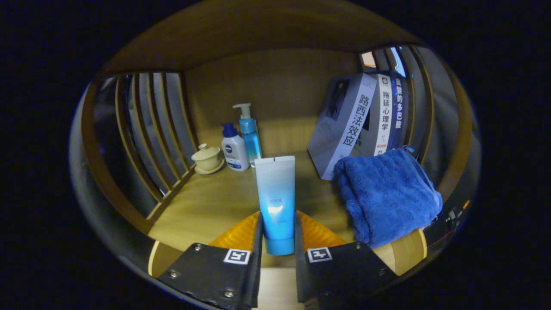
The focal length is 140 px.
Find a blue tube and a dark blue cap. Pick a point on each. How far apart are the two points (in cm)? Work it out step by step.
Blue tube: at (276, 202), depth ≈ 12.4 cm
Dark blue cap: at (229, 131), depth ≈ 29.4 cm
Offset across the image ≈ 16.1 cm
Depth offset = 29.4 - 12.4 = 17.0 cm
Total distance = √(offset across the image² + depth offset²) = √(16.1² + 17.0²) = 23.4 cm
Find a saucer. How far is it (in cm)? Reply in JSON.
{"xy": [209, 170], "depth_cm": 33.6}
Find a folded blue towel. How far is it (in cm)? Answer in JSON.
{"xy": [387, 193], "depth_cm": 14.4}
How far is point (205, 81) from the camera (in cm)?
29.3
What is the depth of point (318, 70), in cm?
29.1
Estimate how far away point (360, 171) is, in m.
0.186
